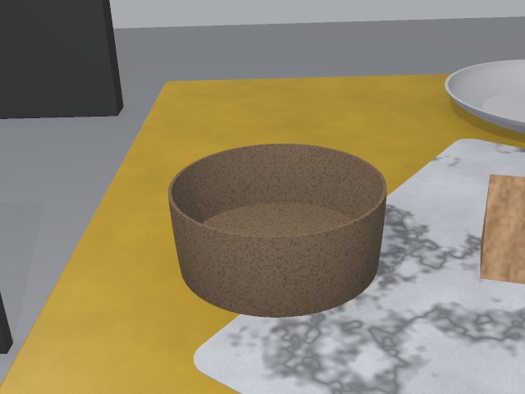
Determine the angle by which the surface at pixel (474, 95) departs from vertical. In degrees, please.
65

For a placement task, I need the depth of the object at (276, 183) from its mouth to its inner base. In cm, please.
3.9

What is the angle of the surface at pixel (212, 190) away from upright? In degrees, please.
3

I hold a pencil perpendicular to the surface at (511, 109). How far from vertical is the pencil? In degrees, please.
0

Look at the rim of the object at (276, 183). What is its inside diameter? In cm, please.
11.4

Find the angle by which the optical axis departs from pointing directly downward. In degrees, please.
64

